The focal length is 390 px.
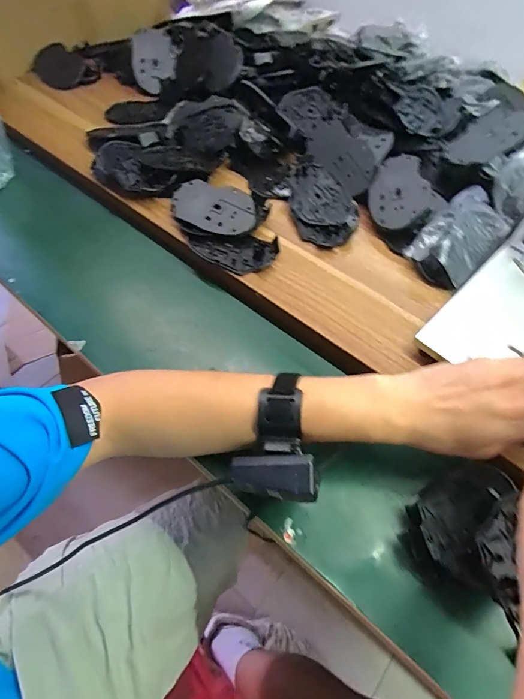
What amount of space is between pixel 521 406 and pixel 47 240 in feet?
1.851

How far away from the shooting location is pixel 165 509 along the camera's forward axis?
1.556ft

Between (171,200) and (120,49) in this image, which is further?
(120,49)

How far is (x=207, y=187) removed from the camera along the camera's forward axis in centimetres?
49.7

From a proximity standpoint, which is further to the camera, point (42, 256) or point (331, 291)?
point (42, 256)

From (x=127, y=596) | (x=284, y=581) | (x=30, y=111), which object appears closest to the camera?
(x=127, y=596)

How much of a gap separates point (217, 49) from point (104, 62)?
0.237 m

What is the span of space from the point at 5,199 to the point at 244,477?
519 mm

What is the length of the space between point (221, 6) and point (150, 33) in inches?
10.46

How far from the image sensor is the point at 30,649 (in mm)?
386

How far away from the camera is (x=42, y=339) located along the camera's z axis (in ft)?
4.153

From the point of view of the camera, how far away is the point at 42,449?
0.269m

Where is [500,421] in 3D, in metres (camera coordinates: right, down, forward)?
(0.174, 0.052, 0.281)

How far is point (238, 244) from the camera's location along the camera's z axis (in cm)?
47.5

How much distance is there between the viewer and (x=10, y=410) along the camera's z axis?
0.264 metres

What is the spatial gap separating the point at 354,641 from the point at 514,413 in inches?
33.89

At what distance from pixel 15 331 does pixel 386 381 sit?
1.306 m

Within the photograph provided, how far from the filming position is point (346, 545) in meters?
0.336

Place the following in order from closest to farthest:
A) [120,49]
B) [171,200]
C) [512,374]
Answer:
1. [512,374]
2. [171,200]
3. [120,49]

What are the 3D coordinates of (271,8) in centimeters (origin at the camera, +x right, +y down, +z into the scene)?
(2.0, -72.0, 81.7)

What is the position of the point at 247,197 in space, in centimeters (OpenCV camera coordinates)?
(-1.8, -19.3, 49.2)

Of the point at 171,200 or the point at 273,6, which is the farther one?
the point at 273,6

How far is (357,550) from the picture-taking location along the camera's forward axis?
335 mm
